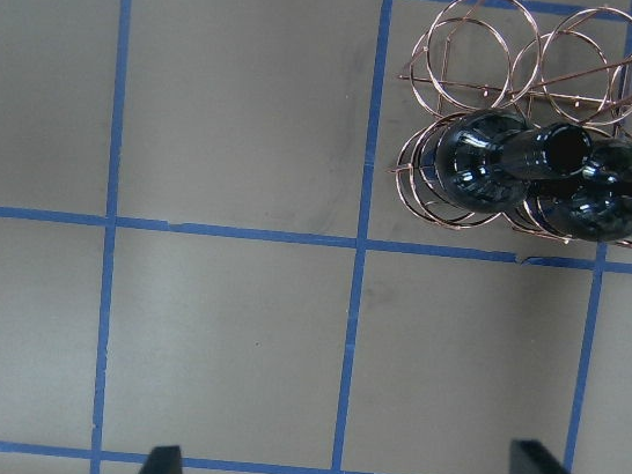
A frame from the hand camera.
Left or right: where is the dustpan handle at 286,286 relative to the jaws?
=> Not in this picture
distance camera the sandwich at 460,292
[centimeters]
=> Sandwich not visible
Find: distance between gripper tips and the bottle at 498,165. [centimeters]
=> 22.4
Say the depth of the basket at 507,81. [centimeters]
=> 46.6
